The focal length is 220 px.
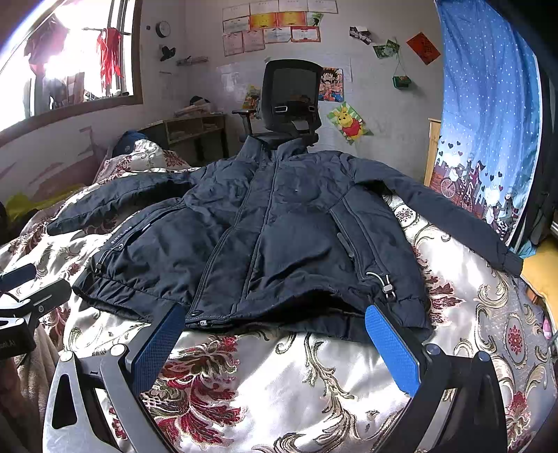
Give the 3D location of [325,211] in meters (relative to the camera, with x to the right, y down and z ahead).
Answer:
(0.093, -0.055, 0.386)

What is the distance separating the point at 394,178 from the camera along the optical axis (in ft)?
1.23

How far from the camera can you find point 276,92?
1.03 meters

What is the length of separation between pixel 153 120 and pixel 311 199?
1575 millimetres

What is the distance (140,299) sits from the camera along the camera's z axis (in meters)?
0.21

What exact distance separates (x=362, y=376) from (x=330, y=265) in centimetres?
15.2

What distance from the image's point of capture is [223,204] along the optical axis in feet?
1.34

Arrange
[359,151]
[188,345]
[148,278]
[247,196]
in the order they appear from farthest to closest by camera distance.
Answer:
[359,151]
[247,196]
[148,278]
[188,345]

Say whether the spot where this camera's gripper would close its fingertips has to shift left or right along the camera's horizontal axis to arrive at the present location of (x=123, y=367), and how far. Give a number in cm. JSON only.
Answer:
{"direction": "left", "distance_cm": 5.9}

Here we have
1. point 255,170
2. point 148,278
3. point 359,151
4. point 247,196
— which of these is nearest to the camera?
point 148,278

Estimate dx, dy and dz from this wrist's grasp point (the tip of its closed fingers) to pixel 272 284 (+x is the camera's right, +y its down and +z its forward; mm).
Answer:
(-5, 16, 131)

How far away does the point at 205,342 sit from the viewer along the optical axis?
198 mm

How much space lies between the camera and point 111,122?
2.836ft

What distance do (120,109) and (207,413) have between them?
1.59 meters

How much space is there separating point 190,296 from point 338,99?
2136 millimetres

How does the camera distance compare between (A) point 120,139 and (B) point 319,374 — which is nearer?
(B) point 319,374

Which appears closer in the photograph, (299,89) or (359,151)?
(299,89)

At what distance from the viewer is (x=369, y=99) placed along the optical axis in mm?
1589

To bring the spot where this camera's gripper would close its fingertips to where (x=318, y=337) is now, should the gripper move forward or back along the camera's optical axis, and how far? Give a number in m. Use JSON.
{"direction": "forward", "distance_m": 0.073}

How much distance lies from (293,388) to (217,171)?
1.772ft

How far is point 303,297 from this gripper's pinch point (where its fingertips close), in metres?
0.10

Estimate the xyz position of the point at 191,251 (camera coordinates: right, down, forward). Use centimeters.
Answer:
(-11.0, 1.3, 26.5)

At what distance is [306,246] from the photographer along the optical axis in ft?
1.00

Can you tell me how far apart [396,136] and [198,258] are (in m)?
2.26

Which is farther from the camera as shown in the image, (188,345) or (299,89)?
(299,89)

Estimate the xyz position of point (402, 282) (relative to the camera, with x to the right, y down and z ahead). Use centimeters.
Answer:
(16.1, 5.2, 23.1)

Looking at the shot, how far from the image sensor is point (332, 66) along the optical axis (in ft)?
4.80
